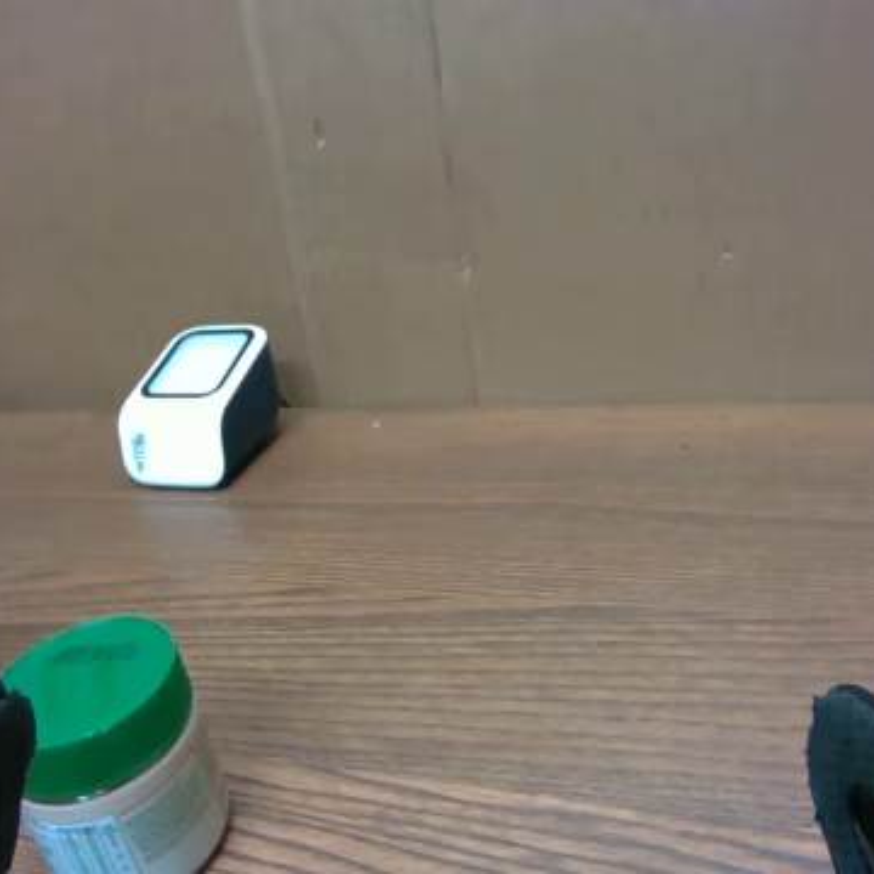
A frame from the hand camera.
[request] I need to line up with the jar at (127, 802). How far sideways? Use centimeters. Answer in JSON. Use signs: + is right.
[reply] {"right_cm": -10.3}
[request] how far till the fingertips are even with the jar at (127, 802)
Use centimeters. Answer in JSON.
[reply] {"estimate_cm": 11.3}
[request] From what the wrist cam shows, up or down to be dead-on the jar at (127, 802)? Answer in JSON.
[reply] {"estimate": "down"}
